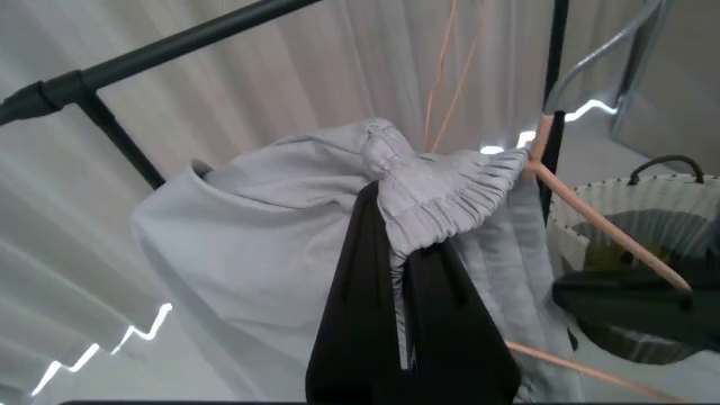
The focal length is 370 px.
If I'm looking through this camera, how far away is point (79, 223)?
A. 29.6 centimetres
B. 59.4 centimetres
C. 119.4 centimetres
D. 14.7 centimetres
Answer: C
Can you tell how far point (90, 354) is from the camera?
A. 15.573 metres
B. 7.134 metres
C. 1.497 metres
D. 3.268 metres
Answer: C
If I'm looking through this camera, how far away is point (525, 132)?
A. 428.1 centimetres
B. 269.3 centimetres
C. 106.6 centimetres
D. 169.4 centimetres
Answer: D
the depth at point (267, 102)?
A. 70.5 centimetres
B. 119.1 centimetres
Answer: B
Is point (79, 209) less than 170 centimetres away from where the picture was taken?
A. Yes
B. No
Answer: A
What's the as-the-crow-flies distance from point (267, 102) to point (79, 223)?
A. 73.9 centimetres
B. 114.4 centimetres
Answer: A
